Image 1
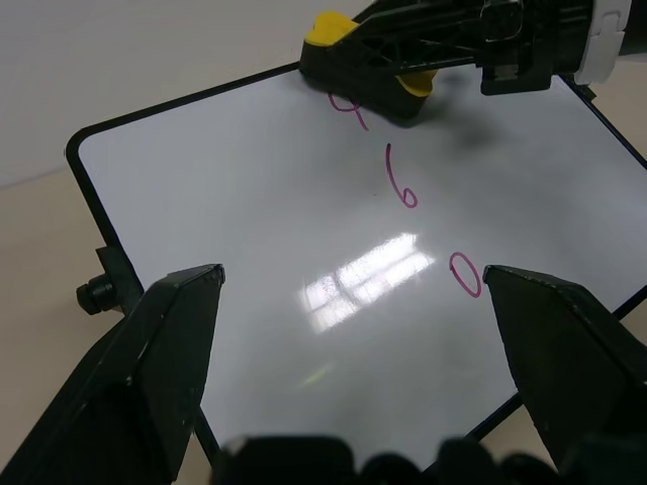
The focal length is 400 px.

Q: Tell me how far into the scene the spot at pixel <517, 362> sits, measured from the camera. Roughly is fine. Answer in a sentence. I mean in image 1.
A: The spot at pixel <517, 362> is at a depth of 91 millimetres.
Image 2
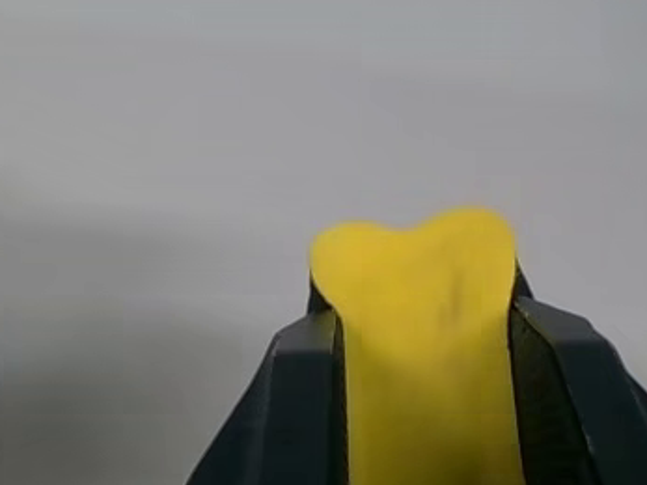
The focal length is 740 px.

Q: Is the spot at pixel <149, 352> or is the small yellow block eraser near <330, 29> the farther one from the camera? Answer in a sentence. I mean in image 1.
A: Measured from the camera, the farther of the spot at pixel <149, 352> and the small yellow block eraser near <330, 29> is the small yellow block eraser near <330, 29>.
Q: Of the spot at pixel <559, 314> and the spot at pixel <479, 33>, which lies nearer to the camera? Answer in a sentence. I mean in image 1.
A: Of the spot at pixel <559, 314> and the spot at pixel <479, 33>, nearest the camera position is the spot at pixel <559, 314>.
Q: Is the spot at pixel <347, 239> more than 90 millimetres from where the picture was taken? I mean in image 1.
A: yes
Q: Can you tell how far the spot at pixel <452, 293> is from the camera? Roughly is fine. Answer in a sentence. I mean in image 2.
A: In camera coordinates, the spot at pixel <452, 293> has a depth of 97 millimetres.
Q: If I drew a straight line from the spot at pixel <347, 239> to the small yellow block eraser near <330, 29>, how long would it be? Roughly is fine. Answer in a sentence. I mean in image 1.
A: The segment joining the spot at pixel <347, 239> and the small yellow block eraser near <330, 29> has a length of 107 millimetres.
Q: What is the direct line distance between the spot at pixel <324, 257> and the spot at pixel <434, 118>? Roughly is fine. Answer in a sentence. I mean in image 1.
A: The direct distance between the spot at pixel <324, 257> and the spot at pixel <434, 118> works out to 114 millimetres.
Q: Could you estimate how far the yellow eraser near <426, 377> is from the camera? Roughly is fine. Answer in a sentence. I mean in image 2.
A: The estimated depth of the yellow eraser near <426, 377> from the camera is 91 millimetres.
